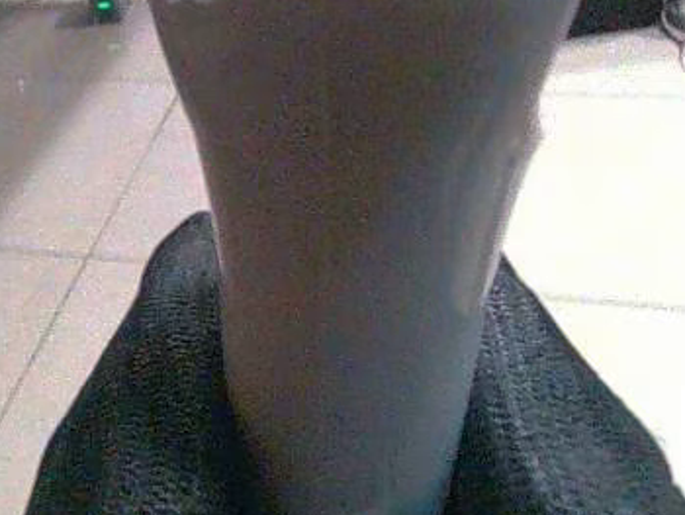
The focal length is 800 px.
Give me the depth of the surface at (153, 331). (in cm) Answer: It's about 6.7 cm away.
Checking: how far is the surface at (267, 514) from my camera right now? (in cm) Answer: Its depth is about 6.4 cm.
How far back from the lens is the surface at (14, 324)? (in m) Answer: Somewhere near 1.041 m.
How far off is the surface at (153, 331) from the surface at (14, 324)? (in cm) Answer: Close to 106.6 cm.
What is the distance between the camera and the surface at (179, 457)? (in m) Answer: It's 0.059 m away.
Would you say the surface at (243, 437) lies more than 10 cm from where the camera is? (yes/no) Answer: No.
